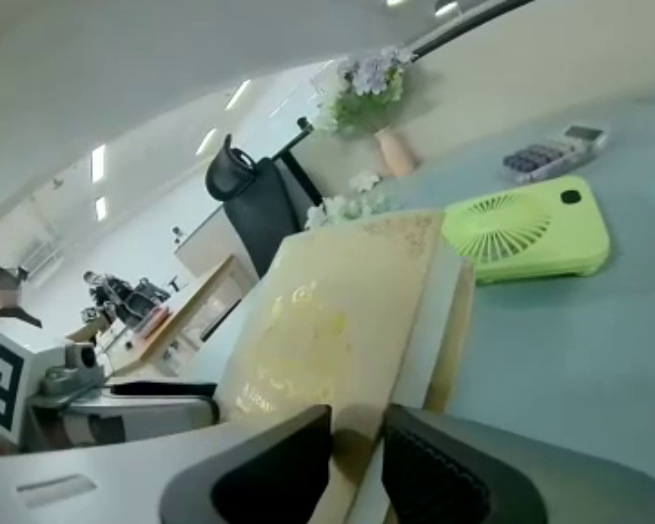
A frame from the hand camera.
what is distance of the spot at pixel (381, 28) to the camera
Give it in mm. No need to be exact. 4492 mm
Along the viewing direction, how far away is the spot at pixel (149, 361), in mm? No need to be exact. 1041 mm
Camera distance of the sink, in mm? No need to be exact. I don't see a sink.
